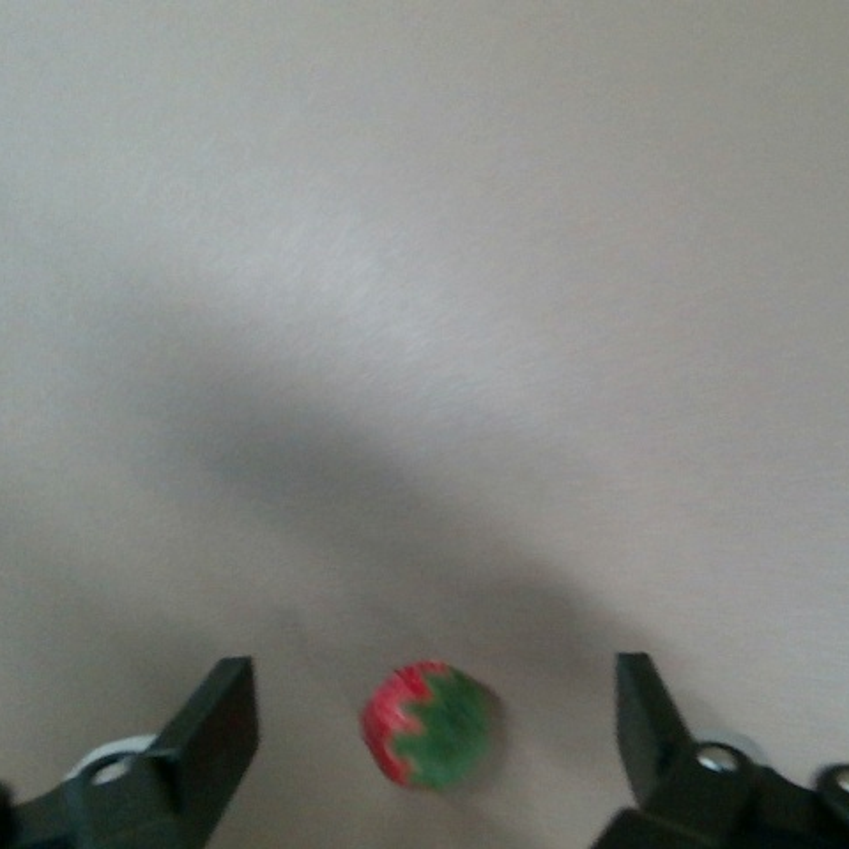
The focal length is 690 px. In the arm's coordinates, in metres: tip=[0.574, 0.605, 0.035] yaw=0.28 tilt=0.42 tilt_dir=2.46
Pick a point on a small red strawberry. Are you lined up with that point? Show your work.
Small red strawberry: at (425, 720)
Where the gripper would land: (462, 665)
Offset right in the image ≈ -0.006 m
Offset up in the image ≈ -0.013 m
Image right, in the arm's axes = (cos(yaw), sin(yaw)) = (cos(0.28), sin(0.28)) = (0.961, 0.276)
Image up, in the arm's axes = (-sin(yaw), cos(yaw)) = (-0.276, 0.961)
Move = offset right × image right + offset up × image up = -0.006 × (0.961, 0.276) + (-0.013) × (-0.276, 0.961) = (-0.002, -0.014) m
New position = tip + move = (0.574, 0.605) + (-0.002, -0.014) = (0.572, 0.591) m
Length of the move = √((-0.002)² + (-0.014)²) = 0.014 m
Lined up (within 0.02 m)? 0.014 < 0.02, so yes
